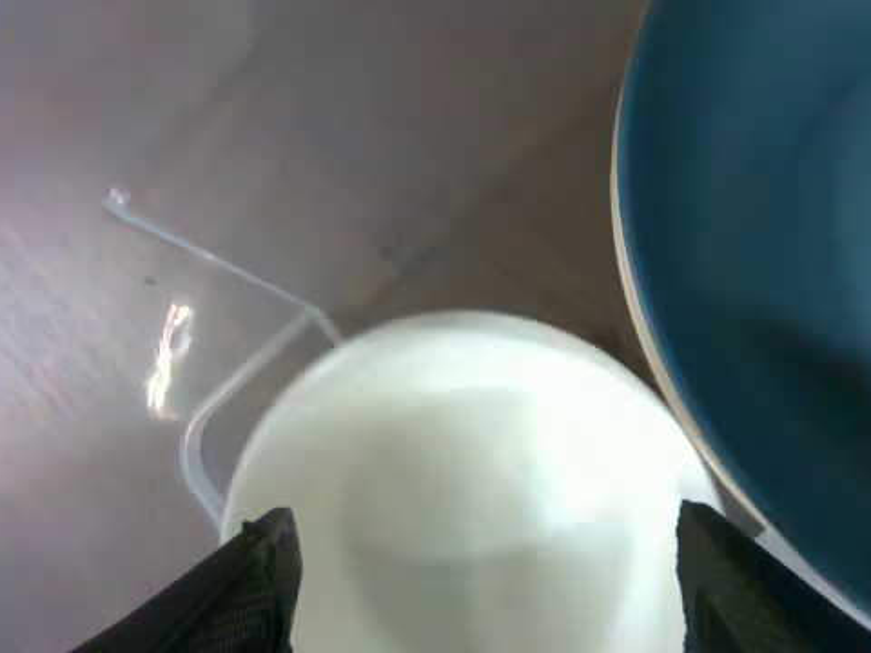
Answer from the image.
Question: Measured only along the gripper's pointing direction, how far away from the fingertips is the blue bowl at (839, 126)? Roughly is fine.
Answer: I'd say 0.09 meters.

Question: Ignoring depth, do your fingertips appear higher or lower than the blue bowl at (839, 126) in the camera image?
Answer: In the camera image, the fingertips appear lower than the blue bowl at (839, 126).

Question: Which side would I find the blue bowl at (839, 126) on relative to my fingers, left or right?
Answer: Right, I think.

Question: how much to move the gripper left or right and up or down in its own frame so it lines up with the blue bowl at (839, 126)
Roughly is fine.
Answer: The gripper should go 0.10 meters to the right and 0.05 meters up.

